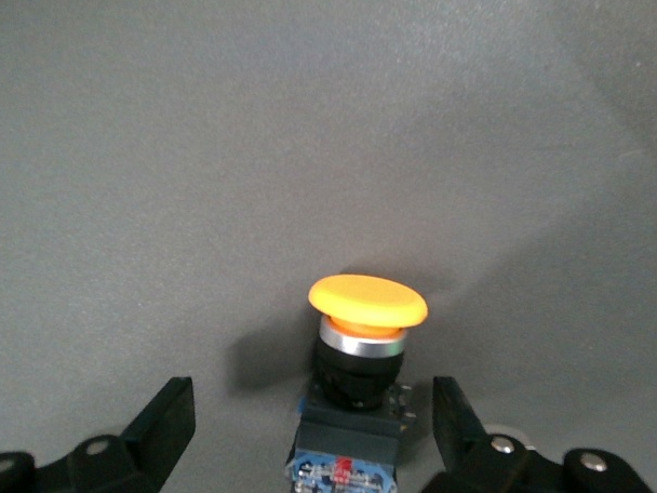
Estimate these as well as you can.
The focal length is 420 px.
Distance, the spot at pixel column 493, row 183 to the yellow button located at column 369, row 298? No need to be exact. 6 cm
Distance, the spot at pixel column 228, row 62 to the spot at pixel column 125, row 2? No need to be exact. 4 cm
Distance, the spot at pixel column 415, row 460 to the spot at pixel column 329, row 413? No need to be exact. 5 cm
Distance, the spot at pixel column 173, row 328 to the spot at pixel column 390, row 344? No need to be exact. 9 cm
